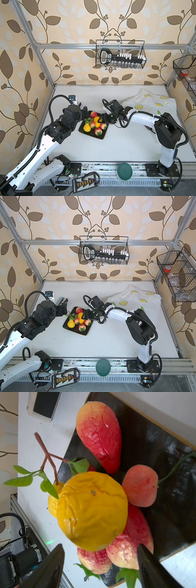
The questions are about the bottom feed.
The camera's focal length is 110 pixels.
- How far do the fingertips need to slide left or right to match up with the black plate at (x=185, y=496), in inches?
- About 3.2 inches to the right, I think.
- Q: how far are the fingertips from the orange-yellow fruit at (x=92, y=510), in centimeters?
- Approximately 3.6 centimeters.
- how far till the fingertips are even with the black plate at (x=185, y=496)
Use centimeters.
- Still 2.5 centimeters.
